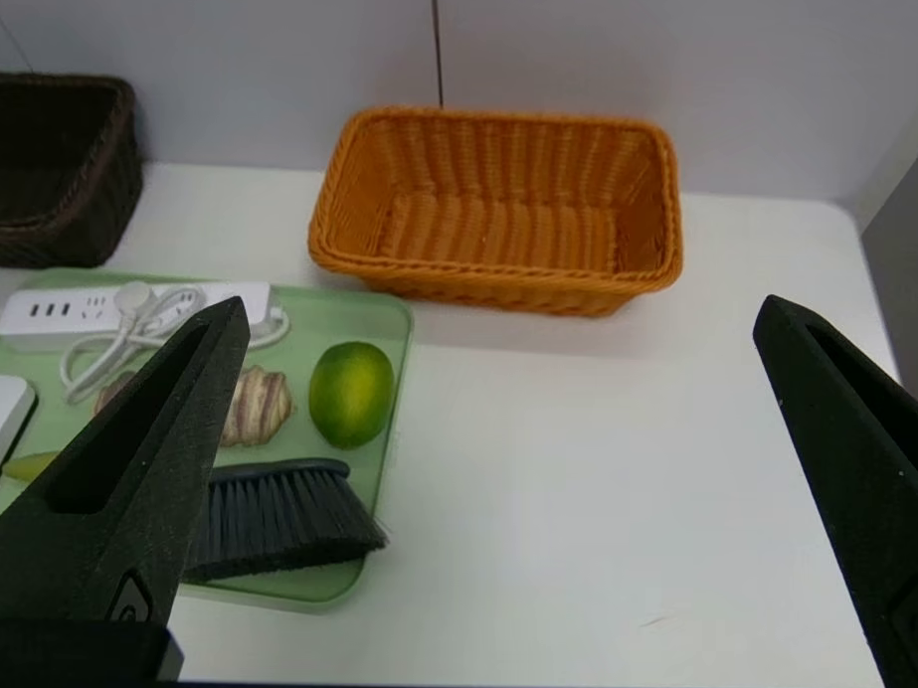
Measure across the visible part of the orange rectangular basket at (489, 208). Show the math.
Actual span ~ 29.1 cm
Opposite edges: (318, 201), (680, 221)
Span in pixels = sqrt((680 - 318)**2 + (221 - 201)**2) = 363 px
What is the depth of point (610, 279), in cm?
48.1
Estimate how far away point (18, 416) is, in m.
0.514
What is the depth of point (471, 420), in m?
0.511
